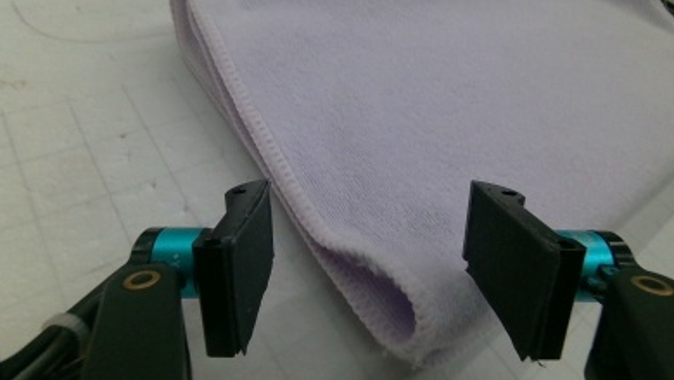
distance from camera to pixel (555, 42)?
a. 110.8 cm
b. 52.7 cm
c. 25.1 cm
c. 25.1 cm
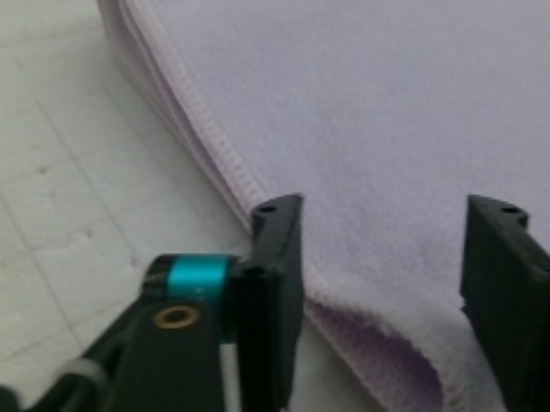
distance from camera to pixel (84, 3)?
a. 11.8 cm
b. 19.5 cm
b. 19.5 cm
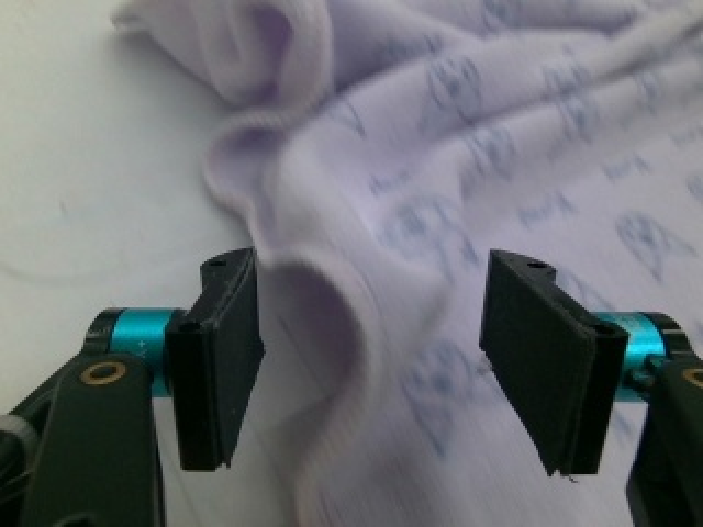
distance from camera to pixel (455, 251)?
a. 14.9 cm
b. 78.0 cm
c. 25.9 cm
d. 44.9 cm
a. 14.9 cm
